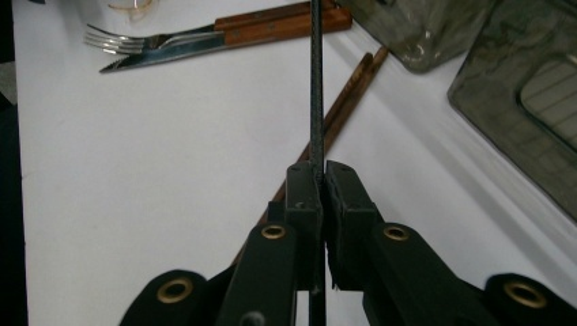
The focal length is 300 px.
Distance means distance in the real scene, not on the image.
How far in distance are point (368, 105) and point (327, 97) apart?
0.089 ft

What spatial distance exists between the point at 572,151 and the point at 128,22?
0.33 metres

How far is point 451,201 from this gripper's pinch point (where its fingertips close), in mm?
87

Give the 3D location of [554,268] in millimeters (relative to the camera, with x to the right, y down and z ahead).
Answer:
(120, 48, 133)

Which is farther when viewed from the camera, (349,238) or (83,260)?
(83,260)

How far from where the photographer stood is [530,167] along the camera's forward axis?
0.15 m

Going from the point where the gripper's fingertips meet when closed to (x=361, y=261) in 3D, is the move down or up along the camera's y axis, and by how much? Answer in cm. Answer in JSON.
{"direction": "down", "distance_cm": 1.8}

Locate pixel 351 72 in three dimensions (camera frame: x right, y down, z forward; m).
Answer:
(0.044, -0.062, 0.204)

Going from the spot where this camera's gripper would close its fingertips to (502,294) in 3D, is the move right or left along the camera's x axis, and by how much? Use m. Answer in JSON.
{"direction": "right", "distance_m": 0.030}

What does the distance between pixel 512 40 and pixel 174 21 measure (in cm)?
25.3

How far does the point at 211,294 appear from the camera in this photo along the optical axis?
59 mm

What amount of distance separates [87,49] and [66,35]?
39mm

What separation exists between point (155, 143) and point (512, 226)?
0.691 ft

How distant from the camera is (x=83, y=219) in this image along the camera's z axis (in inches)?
6.95

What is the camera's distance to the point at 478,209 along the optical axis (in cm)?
14.9

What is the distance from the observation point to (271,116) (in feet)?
0.64

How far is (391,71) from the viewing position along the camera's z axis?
200 mm

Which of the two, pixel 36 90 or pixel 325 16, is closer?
pixel 325 16

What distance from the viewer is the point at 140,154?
195mm

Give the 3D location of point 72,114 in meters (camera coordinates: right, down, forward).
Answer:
(-0.164, -0.037, 0.223)

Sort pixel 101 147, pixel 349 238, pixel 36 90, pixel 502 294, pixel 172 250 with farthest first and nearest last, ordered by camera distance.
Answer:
1. pixel 36 90
2. pixel 101 147
3. pixel 172 250
4. pixel 349 238
5. pixel 502 294

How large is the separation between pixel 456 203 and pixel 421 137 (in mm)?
42

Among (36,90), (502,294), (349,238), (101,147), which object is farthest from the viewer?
(36,90)

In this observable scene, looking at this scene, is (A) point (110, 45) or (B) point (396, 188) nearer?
(B) point (396, 188)

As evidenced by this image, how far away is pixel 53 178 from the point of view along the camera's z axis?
0.639ft

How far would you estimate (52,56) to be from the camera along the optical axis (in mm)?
263

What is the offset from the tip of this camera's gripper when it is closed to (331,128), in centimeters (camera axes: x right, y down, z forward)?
(1.7, -2.8, 6.7)
